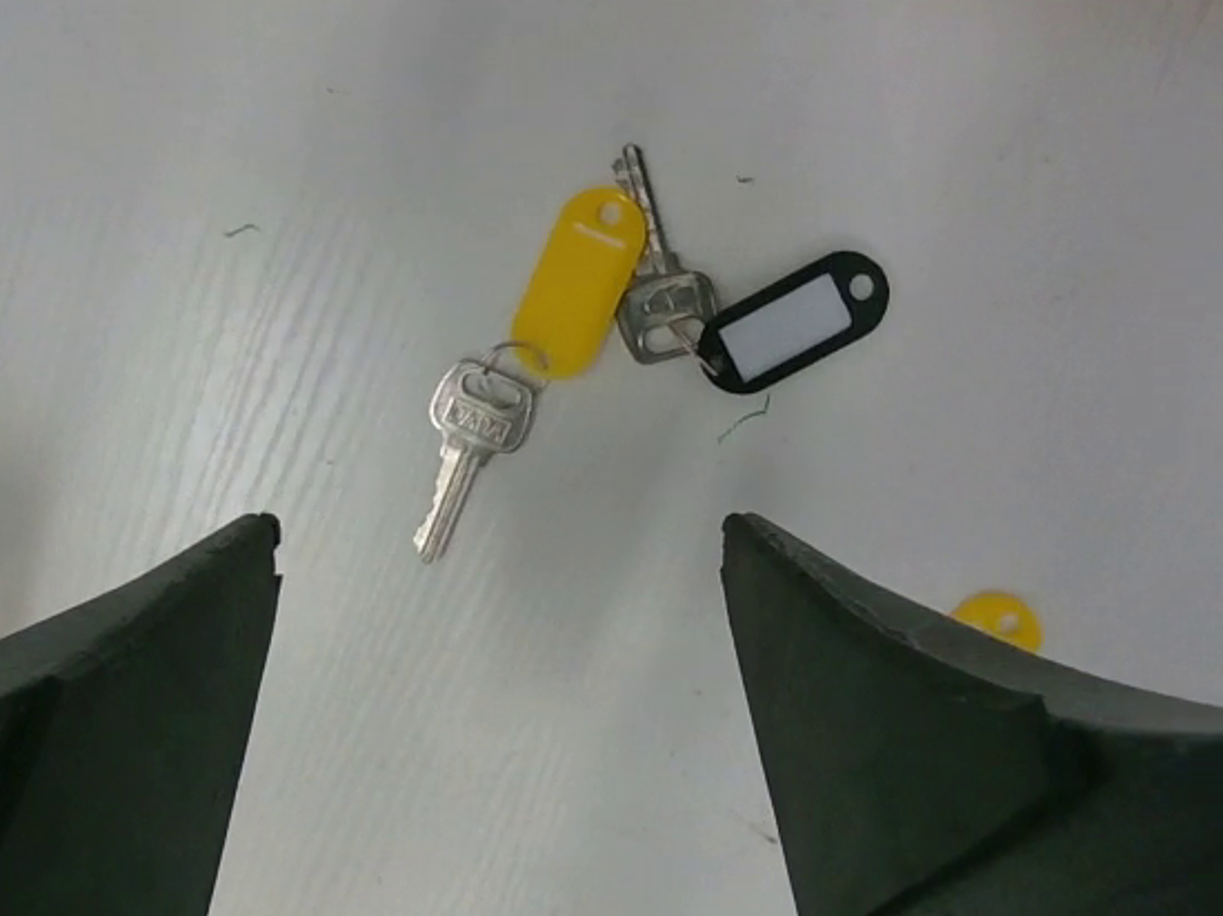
Q1. Measure longest side of the yellow-capped key at (597,239). In cm, please. Reply in plain English.
A1. The estimate for the length of the yellow-capped key at (597,239) is 4.8 cm.

Q2. The yellow-capped key at (597,239) less wide than 5 cm?
A2. yes

Q3. What's the camera's distance to the yellow-capped key at (597,239), in cm? Reply in plain English.
A3. Relative to the camera, the yellow-capped key at (597,239) sits at a depth of 21.1 cm.

